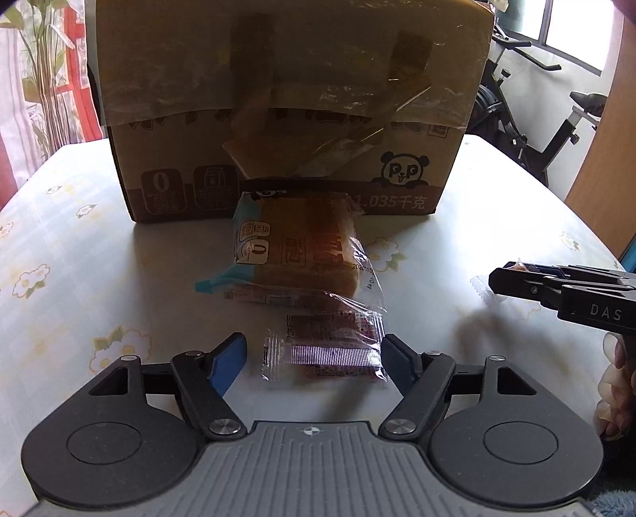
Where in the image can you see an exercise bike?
(562, 138)

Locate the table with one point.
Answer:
[80, 257]

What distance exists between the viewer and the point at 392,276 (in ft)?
0.710

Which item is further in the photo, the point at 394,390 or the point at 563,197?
the point at 563,197

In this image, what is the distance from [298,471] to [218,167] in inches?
8.22

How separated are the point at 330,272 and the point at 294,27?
157 millimetres

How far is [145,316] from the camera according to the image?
16.9cm

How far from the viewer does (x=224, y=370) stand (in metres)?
0.104

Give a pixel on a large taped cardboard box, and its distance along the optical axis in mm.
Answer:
[278,100], 173 mm

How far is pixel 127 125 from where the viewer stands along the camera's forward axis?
0.166 m

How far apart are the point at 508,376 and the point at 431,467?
0.049 meters

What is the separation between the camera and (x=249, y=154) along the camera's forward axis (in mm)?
172

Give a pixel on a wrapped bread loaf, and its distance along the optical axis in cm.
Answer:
[294, 241], 16.6 cm

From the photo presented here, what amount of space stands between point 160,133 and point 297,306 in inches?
6.13

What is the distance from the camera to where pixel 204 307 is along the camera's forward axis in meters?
0.181

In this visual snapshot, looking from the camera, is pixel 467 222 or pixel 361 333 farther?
pixel 467 222

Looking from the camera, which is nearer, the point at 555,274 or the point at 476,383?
the point at 476,383

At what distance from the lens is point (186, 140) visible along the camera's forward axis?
0.185m

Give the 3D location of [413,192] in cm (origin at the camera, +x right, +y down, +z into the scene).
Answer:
(9.1, -7.1, 25.5)

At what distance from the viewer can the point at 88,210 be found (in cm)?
24.2

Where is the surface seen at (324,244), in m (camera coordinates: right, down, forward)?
(0.006, -0.014, 0.168)
